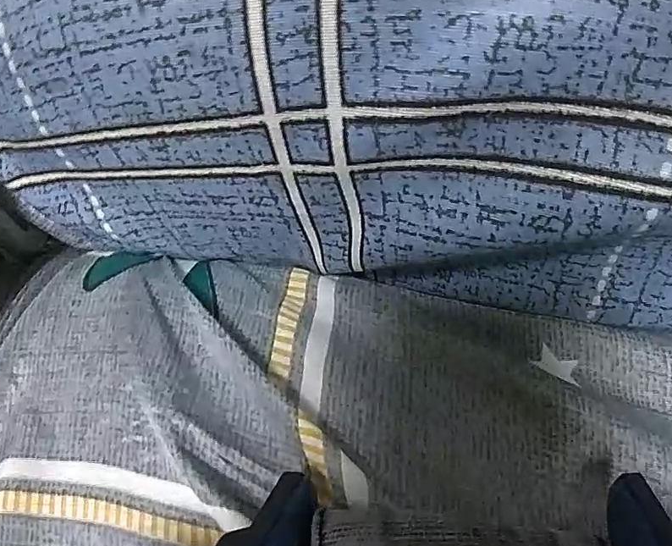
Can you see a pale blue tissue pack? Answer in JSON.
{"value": false}

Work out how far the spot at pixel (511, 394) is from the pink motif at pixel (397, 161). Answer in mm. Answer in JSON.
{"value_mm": null}

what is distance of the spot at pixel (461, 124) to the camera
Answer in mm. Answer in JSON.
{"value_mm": 103}

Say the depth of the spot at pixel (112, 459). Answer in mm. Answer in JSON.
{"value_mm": 127}

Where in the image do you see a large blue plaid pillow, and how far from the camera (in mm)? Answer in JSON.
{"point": [504, 21], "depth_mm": 85}

